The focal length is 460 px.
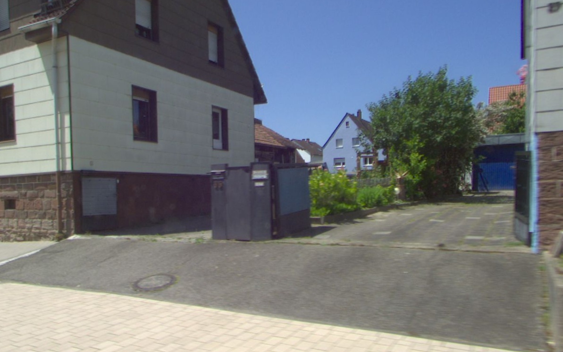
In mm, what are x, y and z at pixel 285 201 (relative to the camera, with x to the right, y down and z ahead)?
(66, 466, 8818)

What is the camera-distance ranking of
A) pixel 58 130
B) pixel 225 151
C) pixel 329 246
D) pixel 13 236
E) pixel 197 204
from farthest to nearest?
pixel 225 151 > pixel 197 204 > pixel 13 236 > pixel 58 130 > pixel 329 246

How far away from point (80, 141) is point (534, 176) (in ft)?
30.3

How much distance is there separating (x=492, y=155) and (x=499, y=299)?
66.4 feet

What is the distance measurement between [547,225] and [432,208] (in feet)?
26.1

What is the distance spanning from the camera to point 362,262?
22.8 ft

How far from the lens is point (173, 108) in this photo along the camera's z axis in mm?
14148

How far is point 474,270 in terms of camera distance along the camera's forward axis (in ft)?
20.9

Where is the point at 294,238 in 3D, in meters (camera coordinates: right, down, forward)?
(0.22, 1.12, 8.59)

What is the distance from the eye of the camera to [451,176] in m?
20.1

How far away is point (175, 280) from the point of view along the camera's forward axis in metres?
6.85

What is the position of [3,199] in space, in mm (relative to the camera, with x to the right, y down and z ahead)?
(-7665, 601, 11918)

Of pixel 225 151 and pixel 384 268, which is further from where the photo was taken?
pixel 225 151

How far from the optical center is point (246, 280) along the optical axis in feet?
21.6

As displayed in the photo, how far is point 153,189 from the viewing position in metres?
13.2

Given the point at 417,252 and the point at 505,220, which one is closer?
the point at 417,252

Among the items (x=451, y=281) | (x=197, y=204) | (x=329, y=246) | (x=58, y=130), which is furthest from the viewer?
(x=197, y=204)

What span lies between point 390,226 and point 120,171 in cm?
691

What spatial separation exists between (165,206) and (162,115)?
2.63m

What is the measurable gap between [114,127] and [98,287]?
6.03 metres

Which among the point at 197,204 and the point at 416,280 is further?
the point at 197,204

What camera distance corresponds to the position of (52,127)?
1090 cm

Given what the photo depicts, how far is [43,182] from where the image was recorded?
36.6 feet
